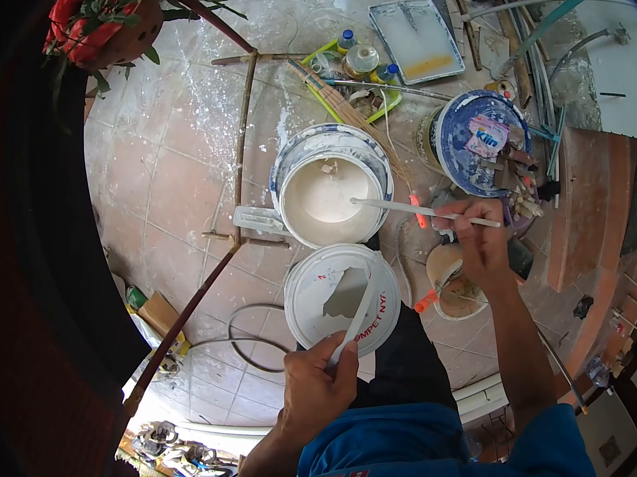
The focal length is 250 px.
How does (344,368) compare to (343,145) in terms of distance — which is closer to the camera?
(344,368)

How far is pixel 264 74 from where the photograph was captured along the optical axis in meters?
0.81

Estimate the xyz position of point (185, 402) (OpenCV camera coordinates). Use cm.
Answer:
(-141.4, 165.6, 186.9)

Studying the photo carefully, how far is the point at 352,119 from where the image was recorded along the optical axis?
0.76 metres

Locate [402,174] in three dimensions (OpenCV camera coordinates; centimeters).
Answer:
(30.8, -23.9, 86.6)

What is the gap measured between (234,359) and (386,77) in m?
1.68

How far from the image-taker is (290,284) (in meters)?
0.35

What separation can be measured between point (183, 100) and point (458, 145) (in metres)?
1.06

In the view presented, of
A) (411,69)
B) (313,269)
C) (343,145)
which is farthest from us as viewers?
(411,69)

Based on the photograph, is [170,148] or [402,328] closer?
[402,328]

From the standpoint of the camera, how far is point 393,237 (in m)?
1.01

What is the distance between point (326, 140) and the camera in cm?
56.6

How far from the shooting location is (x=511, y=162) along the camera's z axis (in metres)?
0.48

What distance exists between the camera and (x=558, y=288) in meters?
0.92

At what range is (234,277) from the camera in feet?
3.79

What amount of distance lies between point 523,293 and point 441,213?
140.9cm

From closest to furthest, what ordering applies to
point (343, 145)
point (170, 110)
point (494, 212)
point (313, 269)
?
point (494, 212) → point (313, 269) → point (343, 145) → point (170, 110)

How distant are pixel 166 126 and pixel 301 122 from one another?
2.064 ft

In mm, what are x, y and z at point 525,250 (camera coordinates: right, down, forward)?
(1069, 56, 964)

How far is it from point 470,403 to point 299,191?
2.19 meters

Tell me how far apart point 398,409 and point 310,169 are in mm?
559

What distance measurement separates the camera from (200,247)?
1.09 metres

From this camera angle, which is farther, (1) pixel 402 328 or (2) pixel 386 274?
(1) pixel 402 328
